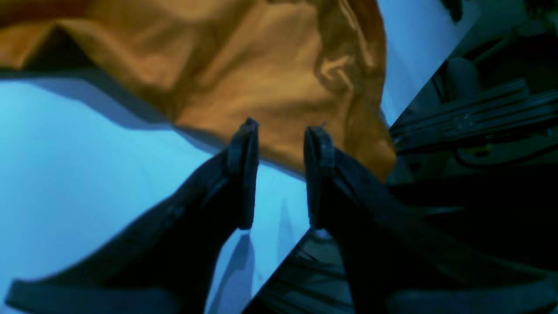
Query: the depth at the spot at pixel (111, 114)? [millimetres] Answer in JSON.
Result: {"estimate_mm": 115}
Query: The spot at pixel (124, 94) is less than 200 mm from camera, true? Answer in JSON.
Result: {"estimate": true}
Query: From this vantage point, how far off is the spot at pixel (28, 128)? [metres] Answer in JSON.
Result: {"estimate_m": 0.096}
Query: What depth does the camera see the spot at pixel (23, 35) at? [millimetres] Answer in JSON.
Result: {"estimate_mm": 102}
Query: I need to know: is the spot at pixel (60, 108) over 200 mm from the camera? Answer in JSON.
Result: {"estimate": false}
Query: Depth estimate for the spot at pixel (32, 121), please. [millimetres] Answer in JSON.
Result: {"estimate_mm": 97}
